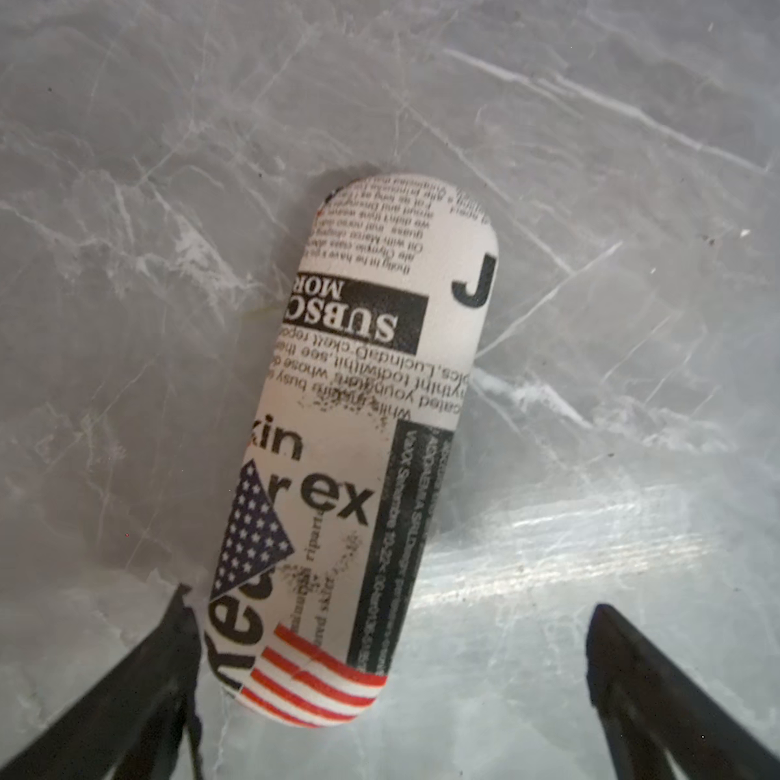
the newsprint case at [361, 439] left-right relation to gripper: left
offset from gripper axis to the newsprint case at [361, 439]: left: 1.0 cm and up: 2.1 cm
